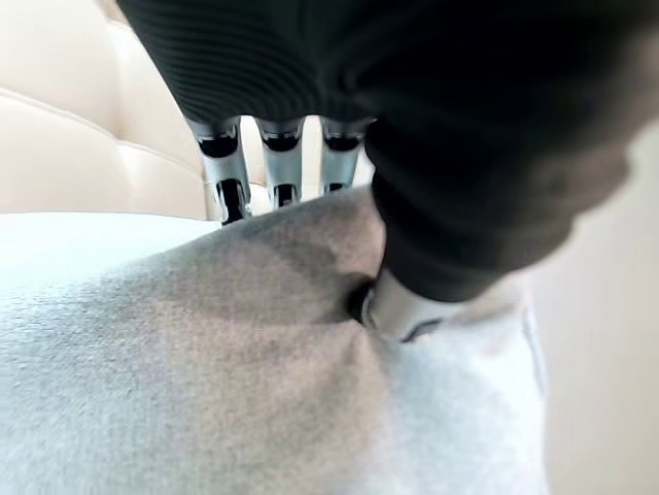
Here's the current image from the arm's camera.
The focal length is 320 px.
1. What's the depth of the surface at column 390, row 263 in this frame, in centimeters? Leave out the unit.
7.6
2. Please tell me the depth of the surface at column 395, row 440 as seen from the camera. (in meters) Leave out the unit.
0.096
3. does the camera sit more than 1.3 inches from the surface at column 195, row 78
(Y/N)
Y
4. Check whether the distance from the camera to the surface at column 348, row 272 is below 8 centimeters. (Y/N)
N
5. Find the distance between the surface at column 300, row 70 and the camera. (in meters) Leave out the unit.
0.067
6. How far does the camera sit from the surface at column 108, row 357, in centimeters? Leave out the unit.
8.9
